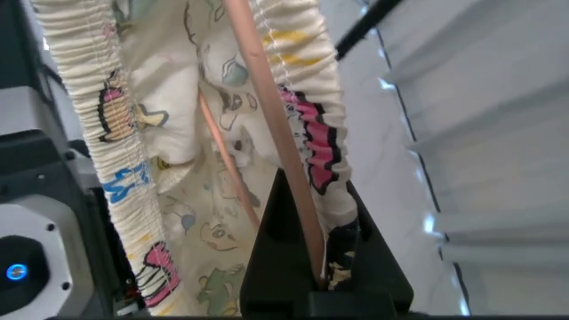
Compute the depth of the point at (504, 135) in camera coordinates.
1.117 meters.
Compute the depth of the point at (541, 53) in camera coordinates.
0.966 meters.
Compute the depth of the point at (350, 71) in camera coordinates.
1.445 meters.
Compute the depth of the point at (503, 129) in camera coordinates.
1.113 meters.
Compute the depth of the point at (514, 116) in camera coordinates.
1.067 meters.
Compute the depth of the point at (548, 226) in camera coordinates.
1.011 meters.
